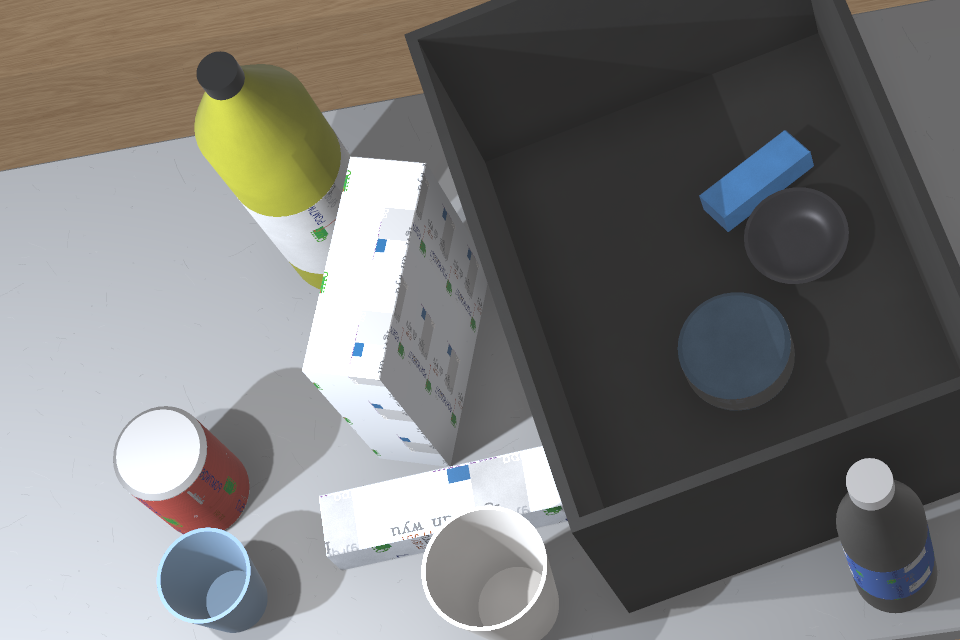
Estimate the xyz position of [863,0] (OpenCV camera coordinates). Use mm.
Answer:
(462, -385, 2943)

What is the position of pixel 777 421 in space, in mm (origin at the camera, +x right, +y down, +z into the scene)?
(223, 76, 1831)

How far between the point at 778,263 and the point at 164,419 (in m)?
0.481

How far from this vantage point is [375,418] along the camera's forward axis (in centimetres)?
179.0

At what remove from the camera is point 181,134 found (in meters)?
3.095

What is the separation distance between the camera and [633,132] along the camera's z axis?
1.943 metres

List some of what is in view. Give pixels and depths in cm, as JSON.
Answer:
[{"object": "block", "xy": [756, 180], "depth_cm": 187.2}, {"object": "cup", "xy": [211, 581], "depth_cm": 188.6}]

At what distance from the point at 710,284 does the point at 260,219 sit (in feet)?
1.145

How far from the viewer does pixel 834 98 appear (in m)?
1.913

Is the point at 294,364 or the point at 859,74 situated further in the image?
the point at 294,364

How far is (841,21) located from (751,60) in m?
0.246

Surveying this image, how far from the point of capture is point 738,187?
73.72 inches

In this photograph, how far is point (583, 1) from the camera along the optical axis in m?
1.787

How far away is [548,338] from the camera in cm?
189.7

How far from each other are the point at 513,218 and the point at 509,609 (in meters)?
0.318

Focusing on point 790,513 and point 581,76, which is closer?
point 790,513

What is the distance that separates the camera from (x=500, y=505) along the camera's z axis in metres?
1.817
